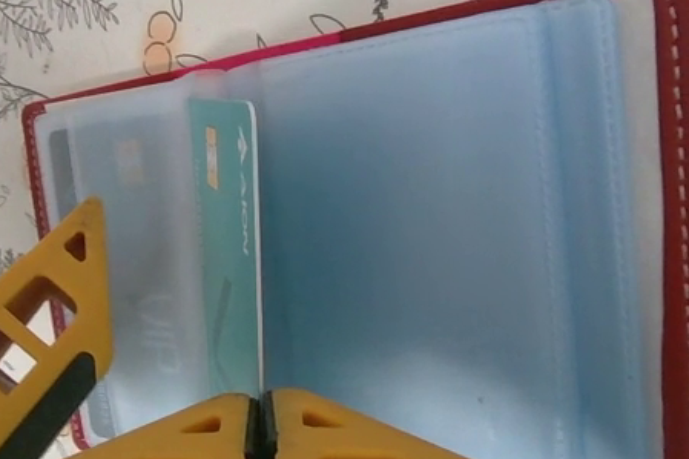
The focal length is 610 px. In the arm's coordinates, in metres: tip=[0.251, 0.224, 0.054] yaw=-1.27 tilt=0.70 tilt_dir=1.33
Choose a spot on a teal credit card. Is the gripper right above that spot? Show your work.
Teal credit card: pixel (226, 218)
Going straight down, the gripper lands at: (361, 354)
Error right in the picture ≈ -0.022 m
Error up in the picture ≈ 0.028 m
Picture right, in the arm's axes = (cos(yaw), sin(yaw)) = (cos(-1.27), sin(-1.27)) = (0.296, -0.955)
Picture up, in the arm's axes = (-sin(yaw), cos(yaw)) = (0.955, 0.296)
Move = error right × picture right + error up × picture up = -0.022 × (0.296, -0.955) + 0.028 × (0.955, 0.296) = (0.020, 0.029) m
New position = tip + move = (0.251, 0.224) + (0.020, 0.029) = (0.271, 0.253) m
Length of the move = √(0.020² + 0.029²) = 0.035 m
Lined up (within 0.02 m)? 0.035 ≥ 0.02, so no
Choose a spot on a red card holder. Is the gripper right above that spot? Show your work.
Red card holder: pixel (686, 218)
Going straight down, the gripper lands at: (361, 354)
Error right in the picture ≈ 0.052 m
Error up in the picture ≈ 0.031 m
Picture right, in the arm's axes = (cos(yaw), sin(yaw)) = (cos(-1.27), sin(-1.27)) = (0.296, -0.955)
Picture up, in the arm's axes = (-sin(yaw), cos(yaw)) = (0.955, 0.296)
Move = error right × picture right + error up × picture up = 0.052 × (0.296, -0.955) + 0.031 × (0.955, 0.296) = (0.045, -0.040) m
New position = tip + move = (0.251, 0.224) + (0.045, -0.040) = (0.296, 0.184) m
Length of the move = √(0.045² + (-0.040)²) = 0.060 m
Lined up (within 0.02 m)? 0.060 ≥ 0.02, so no
